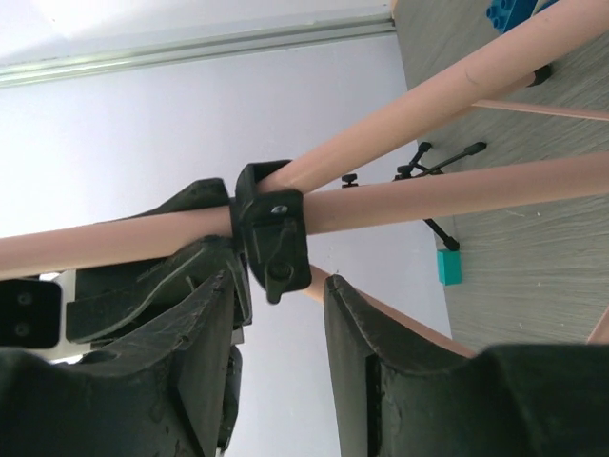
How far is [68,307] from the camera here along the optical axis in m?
0.216

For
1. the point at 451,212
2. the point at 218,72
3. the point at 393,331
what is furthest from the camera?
the point at 218,72

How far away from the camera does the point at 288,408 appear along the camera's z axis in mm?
734

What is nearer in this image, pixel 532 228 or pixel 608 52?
pixel 608 52

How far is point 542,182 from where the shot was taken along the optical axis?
0.184m

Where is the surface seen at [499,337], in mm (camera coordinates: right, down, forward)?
(246, 138, 527)

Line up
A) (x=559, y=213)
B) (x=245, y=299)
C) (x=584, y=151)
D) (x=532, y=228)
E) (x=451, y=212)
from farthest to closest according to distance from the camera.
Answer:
1. (x=532, y=228)
2. (x=559, y=213)
3. (x=584, y=151)
4. (x=245, y=299)
5. (x=451, y=212)

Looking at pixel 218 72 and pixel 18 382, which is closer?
pixel 18 382

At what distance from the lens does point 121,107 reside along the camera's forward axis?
77.6 centimetres

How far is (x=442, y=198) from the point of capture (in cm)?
18.2

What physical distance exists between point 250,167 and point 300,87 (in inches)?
27.23

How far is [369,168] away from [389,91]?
0.536 ft

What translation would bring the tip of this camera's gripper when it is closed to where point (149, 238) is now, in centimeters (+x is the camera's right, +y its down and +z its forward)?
(-5.8, -1.5, 2.9)

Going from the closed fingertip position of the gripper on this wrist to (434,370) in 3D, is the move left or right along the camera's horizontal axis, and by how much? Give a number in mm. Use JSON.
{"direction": "right", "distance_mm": 31}

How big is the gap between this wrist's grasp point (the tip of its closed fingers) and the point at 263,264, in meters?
0.018

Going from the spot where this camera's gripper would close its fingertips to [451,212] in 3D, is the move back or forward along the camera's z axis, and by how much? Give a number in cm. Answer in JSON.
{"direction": "forward", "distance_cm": 3.7}

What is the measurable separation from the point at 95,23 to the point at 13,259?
0.684 meters

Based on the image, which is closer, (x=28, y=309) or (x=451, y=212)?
(x=451, y=212)

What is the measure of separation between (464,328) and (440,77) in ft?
1.896

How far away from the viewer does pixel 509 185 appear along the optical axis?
18.3cm

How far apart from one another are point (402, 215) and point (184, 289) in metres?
0.110

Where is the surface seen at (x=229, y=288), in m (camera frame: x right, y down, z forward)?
(-0.025, 0.020, 0.134)

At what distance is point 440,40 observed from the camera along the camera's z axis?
1.884 ft

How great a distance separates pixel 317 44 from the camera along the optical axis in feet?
2.678

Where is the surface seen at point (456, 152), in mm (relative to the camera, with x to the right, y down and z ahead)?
(209, -104, 577)

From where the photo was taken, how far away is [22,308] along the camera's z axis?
22.6 cm

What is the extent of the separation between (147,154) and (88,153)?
0.373 ft
